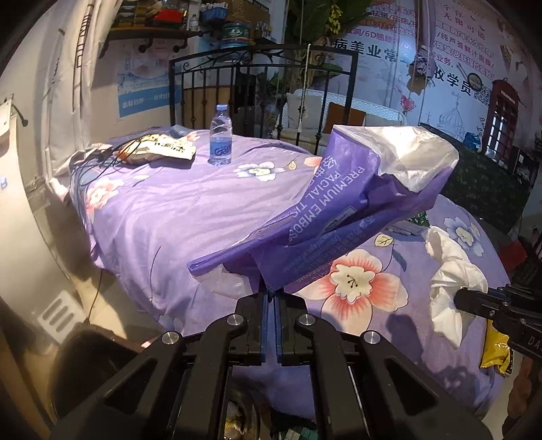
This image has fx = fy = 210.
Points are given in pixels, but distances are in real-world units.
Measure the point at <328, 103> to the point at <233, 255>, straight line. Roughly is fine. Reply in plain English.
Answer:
The real-world distance between the point at <328, 103> and the point at <233, 255> is approximately 203 centimeters.
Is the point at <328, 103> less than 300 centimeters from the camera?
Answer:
Yes.
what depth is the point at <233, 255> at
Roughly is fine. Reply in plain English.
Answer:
The distance from the camera to the point at <233, 255> is 10 centimeters.
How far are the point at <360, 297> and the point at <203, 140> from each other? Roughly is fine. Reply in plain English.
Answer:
The estimated distance from the point at <203, 140> to the point at <360, 297> is 74 centimeters.
